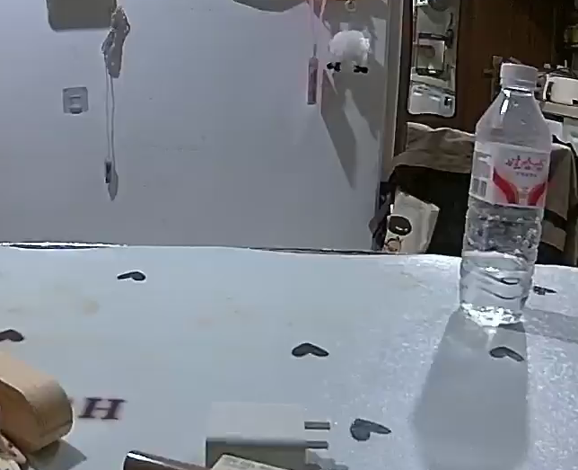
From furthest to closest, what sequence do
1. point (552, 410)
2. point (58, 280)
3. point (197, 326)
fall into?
1. point (58, 280)
2. point (197, 326)
3. point (552, 410)

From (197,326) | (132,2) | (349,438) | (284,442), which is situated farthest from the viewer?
(132,2)

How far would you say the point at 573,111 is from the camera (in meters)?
2.60

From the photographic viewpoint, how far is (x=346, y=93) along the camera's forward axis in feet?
4.61

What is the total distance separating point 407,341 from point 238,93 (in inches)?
38.41

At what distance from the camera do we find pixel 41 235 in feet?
4.68

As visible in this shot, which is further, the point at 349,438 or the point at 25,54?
the point at 25,54

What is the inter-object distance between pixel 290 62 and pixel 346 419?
1095mm

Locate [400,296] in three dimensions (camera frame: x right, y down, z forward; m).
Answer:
(0.106, 0.056, 0.628)

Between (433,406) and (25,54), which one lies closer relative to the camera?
(433,406)

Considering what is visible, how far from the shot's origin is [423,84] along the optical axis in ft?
11.92

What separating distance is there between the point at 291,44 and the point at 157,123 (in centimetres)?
32.7

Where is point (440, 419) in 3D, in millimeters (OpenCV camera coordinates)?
(96, 113, 403)

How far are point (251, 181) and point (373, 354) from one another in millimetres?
976

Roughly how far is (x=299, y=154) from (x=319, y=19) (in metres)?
0.29

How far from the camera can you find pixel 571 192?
136.2 centimetres

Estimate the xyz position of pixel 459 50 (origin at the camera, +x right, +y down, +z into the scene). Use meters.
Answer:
(0.920, -1.013, 3.469)

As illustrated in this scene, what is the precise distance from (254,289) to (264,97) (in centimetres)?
85.6

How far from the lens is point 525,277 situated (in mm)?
564

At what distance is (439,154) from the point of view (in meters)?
1.37

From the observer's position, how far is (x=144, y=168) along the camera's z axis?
1419 millimetres

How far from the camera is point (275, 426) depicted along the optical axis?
33.0 cm

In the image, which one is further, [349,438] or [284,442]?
[349,438]
